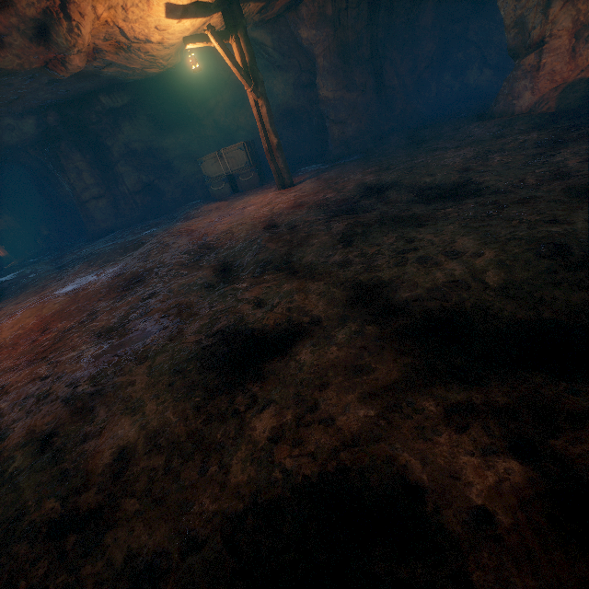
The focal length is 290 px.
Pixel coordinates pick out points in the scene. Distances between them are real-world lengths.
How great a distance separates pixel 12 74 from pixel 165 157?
304 inches

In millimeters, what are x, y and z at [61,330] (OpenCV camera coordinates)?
(-3679, 573, 4645)

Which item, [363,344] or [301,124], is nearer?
[363,344]

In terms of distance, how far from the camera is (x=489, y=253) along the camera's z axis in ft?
8.74

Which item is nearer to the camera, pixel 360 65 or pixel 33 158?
pixel 360 65

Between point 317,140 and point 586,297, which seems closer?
point 586,297

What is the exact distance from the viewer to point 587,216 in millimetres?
2775

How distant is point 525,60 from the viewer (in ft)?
23.3

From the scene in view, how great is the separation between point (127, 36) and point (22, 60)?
2.47 m

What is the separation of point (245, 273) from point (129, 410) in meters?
2.35

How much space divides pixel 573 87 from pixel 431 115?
906 centimetres

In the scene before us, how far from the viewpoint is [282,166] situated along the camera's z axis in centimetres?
926

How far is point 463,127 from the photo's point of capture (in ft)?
28.9

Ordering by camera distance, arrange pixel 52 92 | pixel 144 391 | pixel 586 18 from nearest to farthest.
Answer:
1. pixel 144 391
2. pixel 586 18
3. pixel 52 92

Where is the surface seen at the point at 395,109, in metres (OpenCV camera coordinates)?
(4.32, -7.92, 12.63)

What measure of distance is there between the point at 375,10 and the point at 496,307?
533 inches

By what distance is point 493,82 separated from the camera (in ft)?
47.1

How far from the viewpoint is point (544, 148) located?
496 cm

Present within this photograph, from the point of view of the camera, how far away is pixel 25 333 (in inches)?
197

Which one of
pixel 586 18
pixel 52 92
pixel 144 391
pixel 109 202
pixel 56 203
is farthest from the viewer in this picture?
pixel 56 203

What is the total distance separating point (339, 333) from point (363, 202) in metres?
4.02

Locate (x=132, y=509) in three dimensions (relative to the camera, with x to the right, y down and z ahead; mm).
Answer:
(-923, 1221, 1674)

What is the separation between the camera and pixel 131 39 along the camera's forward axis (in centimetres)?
773
